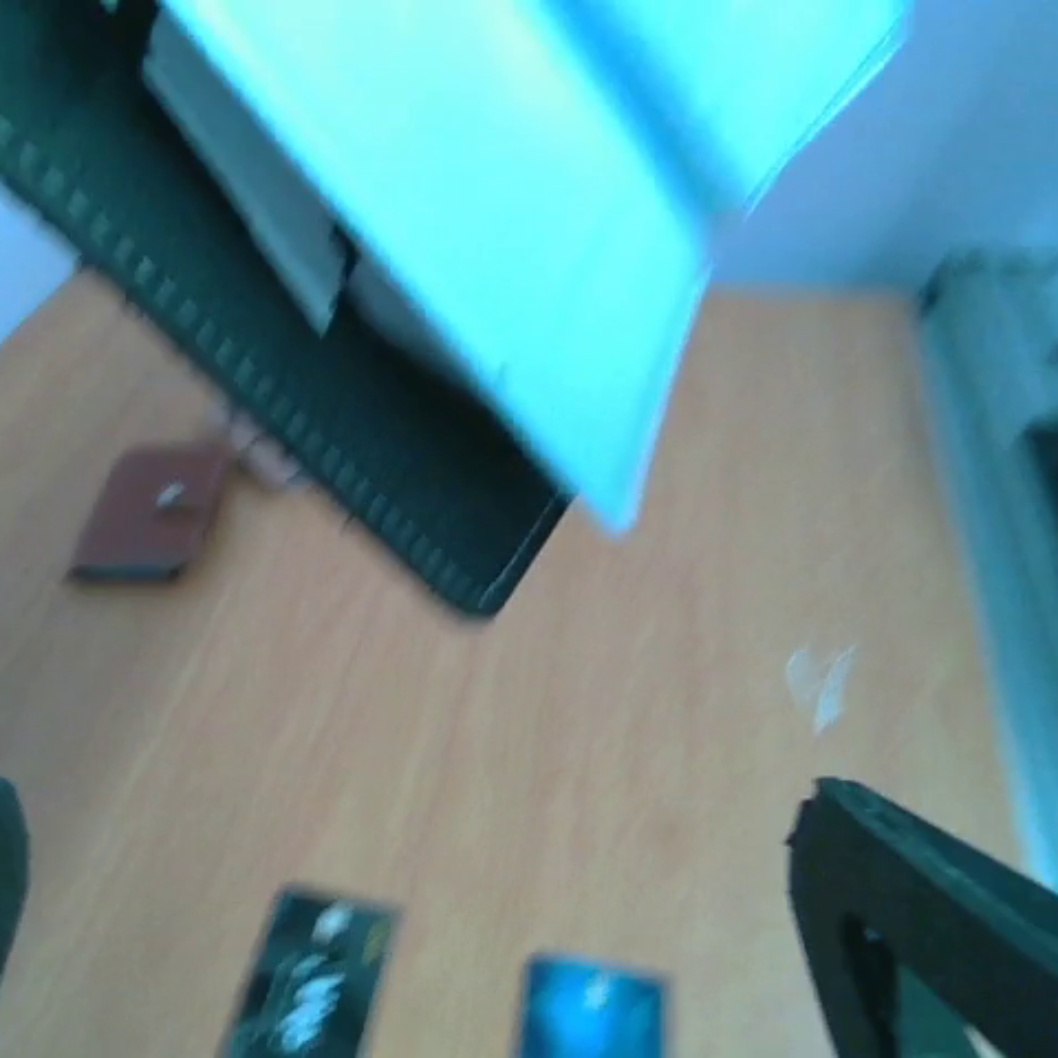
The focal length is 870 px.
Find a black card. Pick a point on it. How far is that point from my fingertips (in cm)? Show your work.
Where the fingertips would meet: at (406, 828), depth ~ 9.5 cm
Black card: at (307, 997), depth ~ 33.7 cm
Ahead = object depth - fingertip depth = 33.7 - 9.5 = 24.2 cm
Right of the fingertips ~ -3.7 cm
Down from the fingertips ~ 15.3 cm
Distance = sqrt(ahead**2 + right**2 + down**2) = sqrt(24.2**2 + (-3.7)**2 + 15.3**2) = 28.9 cm
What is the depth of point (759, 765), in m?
0.386
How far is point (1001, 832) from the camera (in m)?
0.354
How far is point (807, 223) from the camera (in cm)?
66.6
